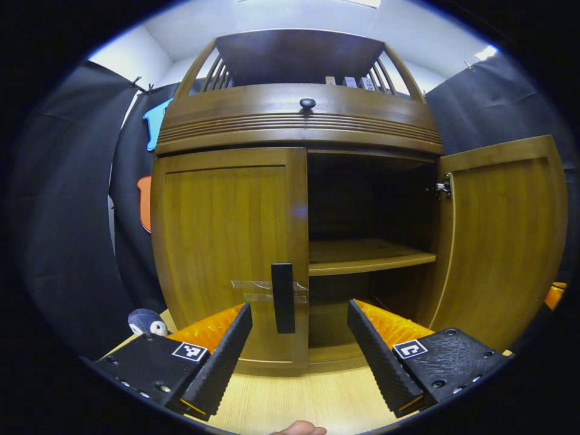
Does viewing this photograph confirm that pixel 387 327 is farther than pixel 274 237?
No

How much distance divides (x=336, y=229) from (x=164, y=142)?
0.530 m

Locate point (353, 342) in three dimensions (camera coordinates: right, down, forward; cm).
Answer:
(14.5, 34.0, 35.3)

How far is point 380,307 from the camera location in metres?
0.508

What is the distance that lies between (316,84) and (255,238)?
32.1 cm

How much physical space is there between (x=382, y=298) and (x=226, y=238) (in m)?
0.523

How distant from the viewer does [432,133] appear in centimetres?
26.9

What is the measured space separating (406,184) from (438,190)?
0.422 ft

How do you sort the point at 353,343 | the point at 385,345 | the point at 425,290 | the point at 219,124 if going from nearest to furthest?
the point at 385,345, the point at 219,124, the point at 425,290, the point at 353,343

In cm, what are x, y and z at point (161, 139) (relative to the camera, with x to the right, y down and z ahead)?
(-22.5, -15.1, 25.3)

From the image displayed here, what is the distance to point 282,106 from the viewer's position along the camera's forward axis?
0.263m

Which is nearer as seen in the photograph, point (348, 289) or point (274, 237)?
point (274, 237)

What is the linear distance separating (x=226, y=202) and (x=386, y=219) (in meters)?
0.441

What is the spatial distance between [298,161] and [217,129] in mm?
143

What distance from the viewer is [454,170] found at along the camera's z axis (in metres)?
0.233

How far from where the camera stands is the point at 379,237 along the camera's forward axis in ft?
1.755

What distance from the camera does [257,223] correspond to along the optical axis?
0.271 m

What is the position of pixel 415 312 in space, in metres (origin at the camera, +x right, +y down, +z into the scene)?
(0.282, 0.247, 0.323)

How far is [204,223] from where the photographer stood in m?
0.267

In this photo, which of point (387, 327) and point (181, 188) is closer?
point (387, 327)

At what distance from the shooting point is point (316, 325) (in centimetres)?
46.1

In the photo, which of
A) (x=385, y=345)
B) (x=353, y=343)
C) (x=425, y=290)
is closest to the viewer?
(x=385, y=345)

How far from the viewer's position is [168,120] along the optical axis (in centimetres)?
25.4
